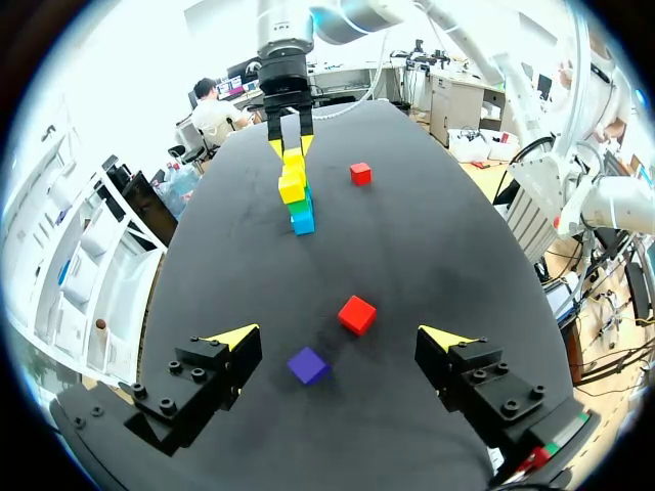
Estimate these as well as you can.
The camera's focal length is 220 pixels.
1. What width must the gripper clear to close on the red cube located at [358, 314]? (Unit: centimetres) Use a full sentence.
A grasp on the red cube located at [358, 314] requires a jaw opening of about 3.5 cm.
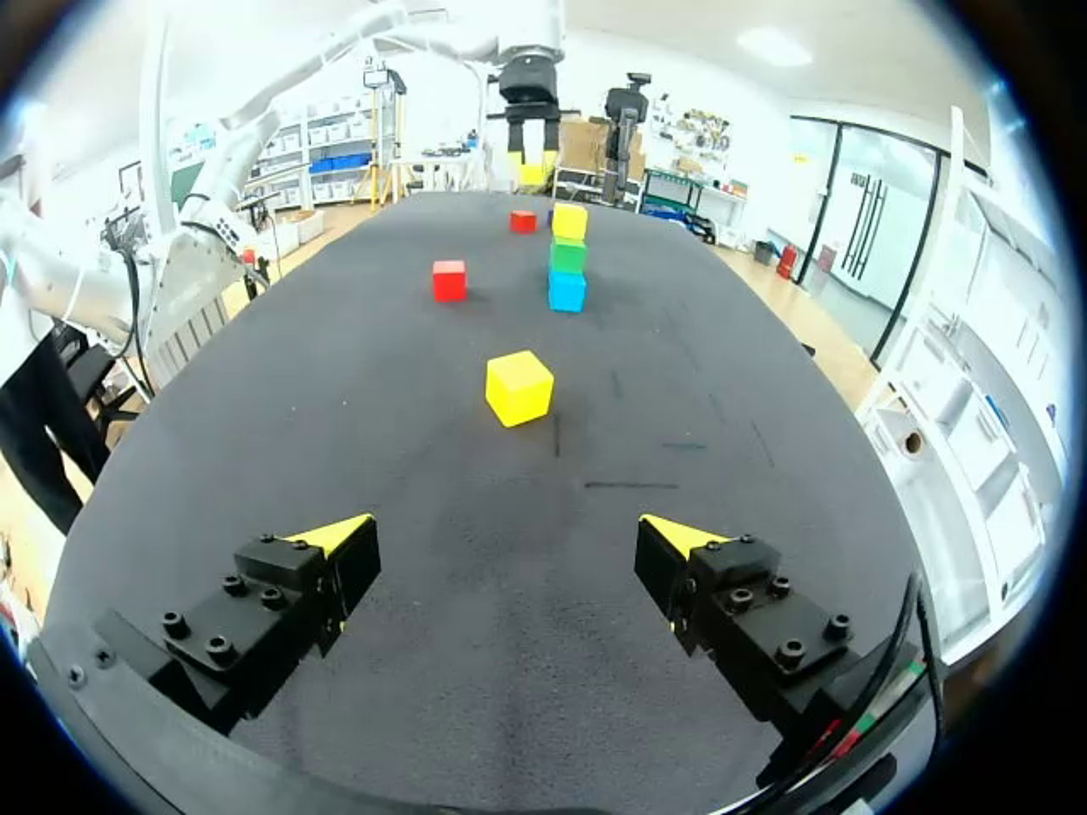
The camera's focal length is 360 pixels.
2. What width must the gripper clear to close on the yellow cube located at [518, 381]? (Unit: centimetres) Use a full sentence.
A grasp on the yellow cube located at [518, 381] requires a jaw opening of about 4.4 cm.
